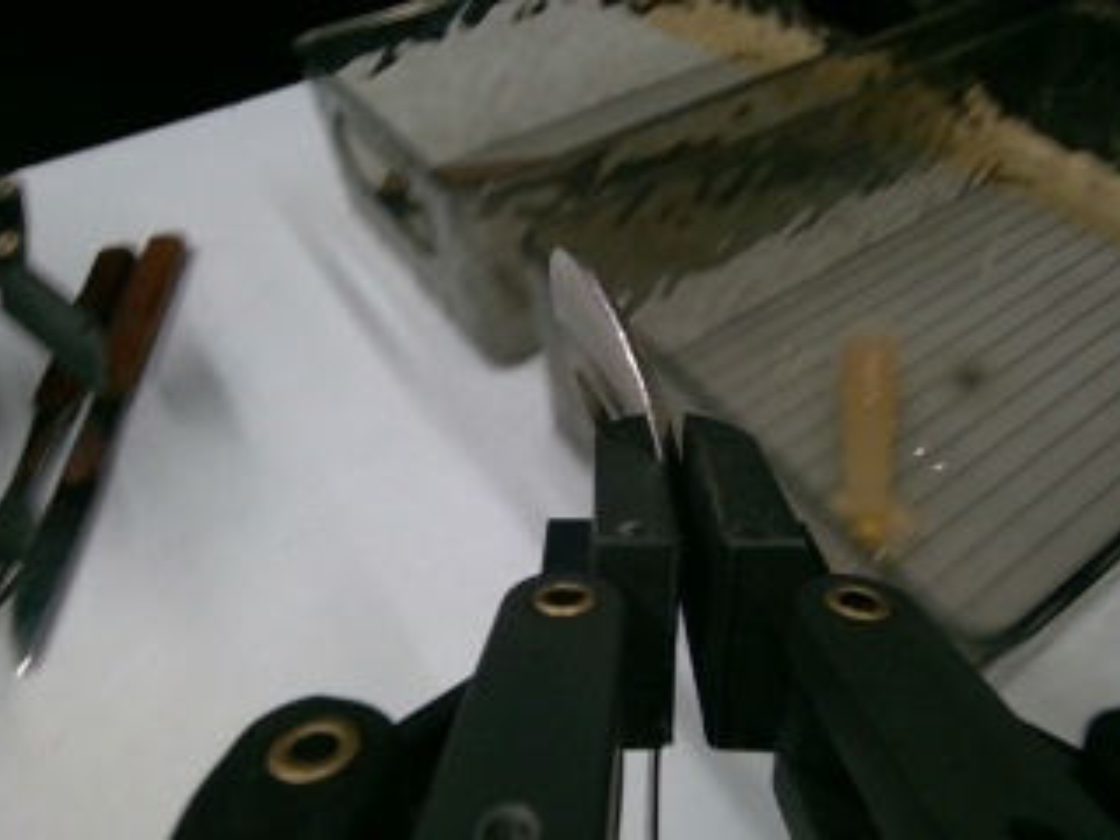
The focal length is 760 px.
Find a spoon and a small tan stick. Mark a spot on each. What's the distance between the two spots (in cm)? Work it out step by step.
Spoon: at (603, 348), depth ≈ 11.6 cm
Small tan stick: at (869, 435), depth ≈ 23.6 cm
Offset across the image ≈ 8.6 cm
Depth offset = 23.6 − 11.6 = 12.0 cm
Distance = √(offset across the image² + depth offset²) = √(8.6² + 12.0²) = 14.8 cm
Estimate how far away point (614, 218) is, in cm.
24.4
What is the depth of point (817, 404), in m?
0.262
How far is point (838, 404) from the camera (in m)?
0.261
